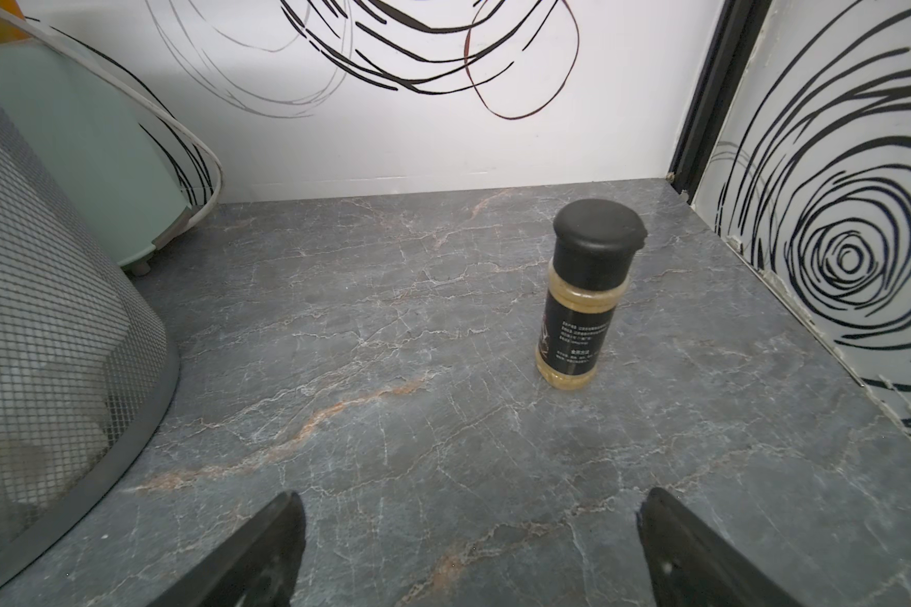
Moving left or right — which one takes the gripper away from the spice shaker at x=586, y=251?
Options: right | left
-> left
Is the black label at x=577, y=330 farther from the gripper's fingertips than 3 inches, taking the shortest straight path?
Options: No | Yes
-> Yes
